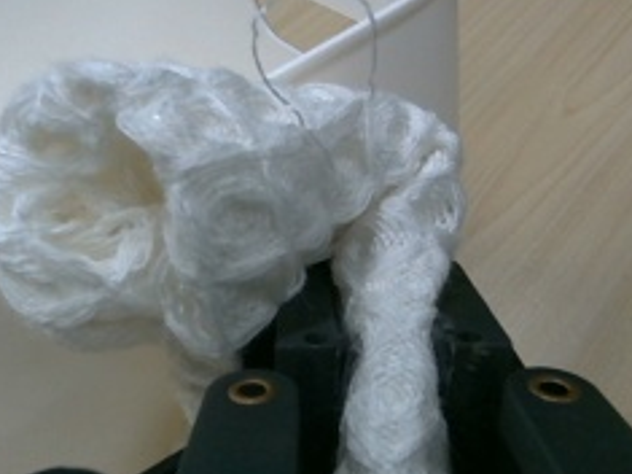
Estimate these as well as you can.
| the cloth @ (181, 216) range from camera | 7.7 cm |
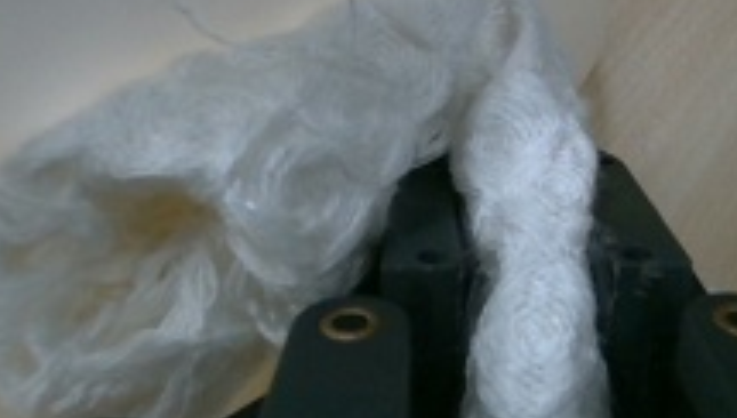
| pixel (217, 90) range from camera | 8.7 cm |
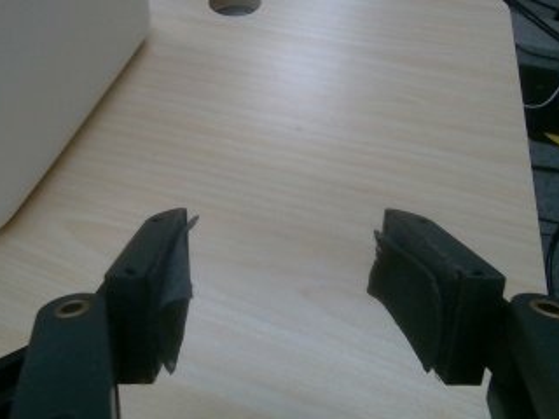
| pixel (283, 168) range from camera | 24.7 cm |
